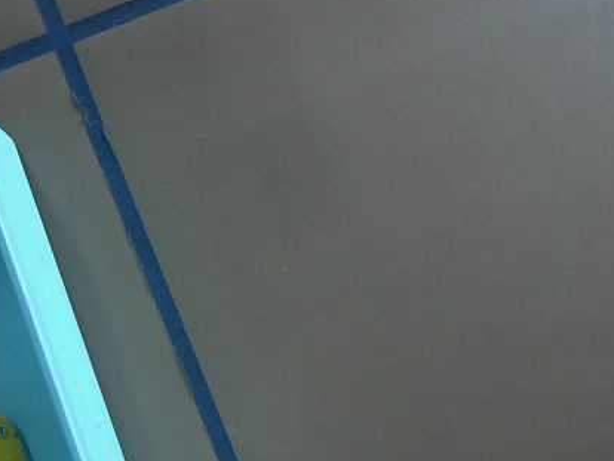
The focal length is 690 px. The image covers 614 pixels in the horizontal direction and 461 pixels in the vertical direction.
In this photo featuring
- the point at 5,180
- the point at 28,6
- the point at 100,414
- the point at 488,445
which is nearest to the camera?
the point at 5,180

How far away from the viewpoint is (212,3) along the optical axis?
0.37 metres

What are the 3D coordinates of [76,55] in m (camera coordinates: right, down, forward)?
(-0.124, -0.094, 0.363)

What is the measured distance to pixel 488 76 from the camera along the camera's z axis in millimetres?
391

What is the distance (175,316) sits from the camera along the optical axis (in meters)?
0.37

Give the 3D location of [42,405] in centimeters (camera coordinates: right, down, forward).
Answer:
(-14.3, 9.5, 35.8)

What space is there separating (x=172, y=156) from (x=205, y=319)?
0.298 ft

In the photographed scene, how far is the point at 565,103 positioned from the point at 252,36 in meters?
0.18

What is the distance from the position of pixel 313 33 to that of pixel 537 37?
124 millimetres

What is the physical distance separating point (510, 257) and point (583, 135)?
0.258ft

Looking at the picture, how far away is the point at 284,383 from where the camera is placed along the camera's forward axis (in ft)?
1.23

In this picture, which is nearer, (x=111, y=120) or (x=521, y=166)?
(x=111, y=120)

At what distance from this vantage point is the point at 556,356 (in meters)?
0.40

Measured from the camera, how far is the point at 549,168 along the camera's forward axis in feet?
1.30

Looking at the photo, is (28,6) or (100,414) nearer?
(100,414)

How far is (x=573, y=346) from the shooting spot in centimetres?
39.6

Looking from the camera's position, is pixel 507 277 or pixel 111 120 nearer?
pixel 111 120

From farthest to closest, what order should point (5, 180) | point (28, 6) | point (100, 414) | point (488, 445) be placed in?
point (488, 445)
point (28, 6)
point (100, 414)
point (5, 180)

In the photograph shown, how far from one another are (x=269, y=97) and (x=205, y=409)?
0.17 metres

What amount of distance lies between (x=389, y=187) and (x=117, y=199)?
14.9 cm

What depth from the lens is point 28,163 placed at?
0.36m

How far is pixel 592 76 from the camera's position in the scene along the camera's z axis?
39.8 centimetres

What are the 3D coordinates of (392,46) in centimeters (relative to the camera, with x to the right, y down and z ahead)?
(4.6, -10.1, 38.4)
